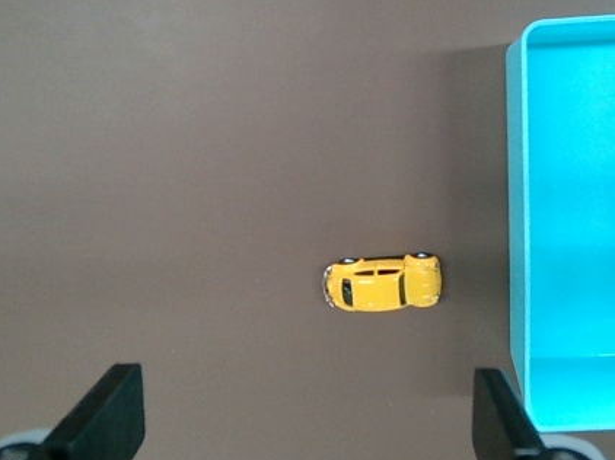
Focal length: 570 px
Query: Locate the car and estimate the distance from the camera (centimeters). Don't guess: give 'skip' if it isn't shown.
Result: (384, 284), 50.2 centimeters
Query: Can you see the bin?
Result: Yes
